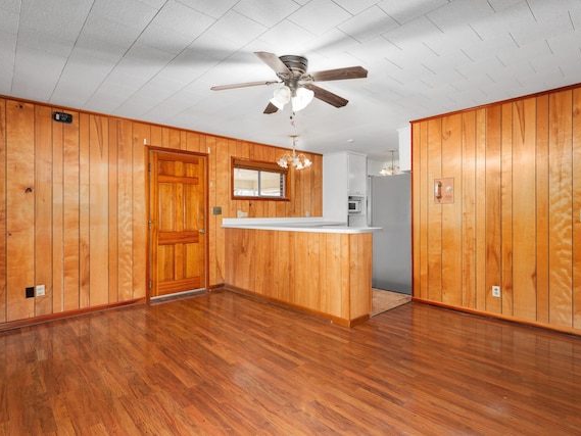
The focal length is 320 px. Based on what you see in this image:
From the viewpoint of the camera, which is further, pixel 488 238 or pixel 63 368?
pixel 488 238

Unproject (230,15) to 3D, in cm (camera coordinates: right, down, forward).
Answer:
(-38, -127, 201)

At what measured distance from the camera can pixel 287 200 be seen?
6.13 metres

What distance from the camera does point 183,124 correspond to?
14.5 ft

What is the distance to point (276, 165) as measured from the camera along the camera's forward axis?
5957mm

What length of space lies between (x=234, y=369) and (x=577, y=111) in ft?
13.1

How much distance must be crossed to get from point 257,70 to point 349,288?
2285mm

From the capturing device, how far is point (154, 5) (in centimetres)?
191

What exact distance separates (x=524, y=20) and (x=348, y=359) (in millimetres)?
2713

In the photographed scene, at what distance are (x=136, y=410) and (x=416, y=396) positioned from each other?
69.8 inches

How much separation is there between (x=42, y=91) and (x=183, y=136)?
176 centimetres

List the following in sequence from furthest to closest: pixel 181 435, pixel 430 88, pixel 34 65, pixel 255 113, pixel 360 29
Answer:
pixel 255 113 → pixel 430 88 → pixel 34 65 → pixel 360 29 → pixel 181 435

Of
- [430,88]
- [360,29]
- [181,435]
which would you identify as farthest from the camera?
[430,88]

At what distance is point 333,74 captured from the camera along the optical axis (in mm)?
2295

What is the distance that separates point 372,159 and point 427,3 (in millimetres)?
5823

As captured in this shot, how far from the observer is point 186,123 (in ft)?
14.4

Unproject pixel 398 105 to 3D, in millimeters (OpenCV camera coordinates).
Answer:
(1243, -1290, 3679)

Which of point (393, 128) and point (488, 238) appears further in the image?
point (393, 128)

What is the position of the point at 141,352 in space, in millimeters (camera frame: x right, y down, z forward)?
(-1295, 1171, 2781)

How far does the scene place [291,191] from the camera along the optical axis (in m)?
6.20

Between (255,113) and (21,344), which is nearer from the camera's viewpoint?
(21,344)

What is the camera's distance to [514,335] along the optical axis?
3.16 metres

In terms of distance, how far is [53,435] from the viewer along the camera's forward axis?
1.75m
